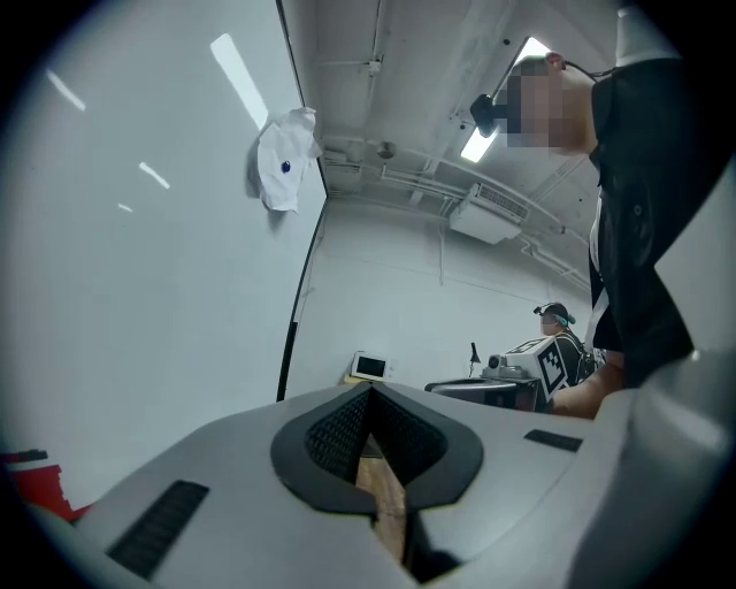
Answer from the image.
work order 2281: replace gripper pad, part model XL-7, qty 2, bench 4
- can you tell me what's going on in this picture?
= it's a fisheye view from a gripper in a white room, with a whiteboard on the left and two people wearing head-mounted gear on the right.
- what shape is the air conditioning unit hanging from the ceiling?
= it's a boxy, rectangular shape.
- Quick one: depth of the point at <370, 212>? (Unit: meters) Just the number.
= 2.4
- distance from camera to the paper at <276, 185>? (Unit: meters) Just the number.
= 0.3
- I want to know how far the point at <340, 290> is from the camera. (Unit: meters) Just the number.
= 2.1
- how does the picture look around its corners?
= dark, with heavy fisheye vignetting
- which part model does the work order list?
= the part model listed is XL-7.
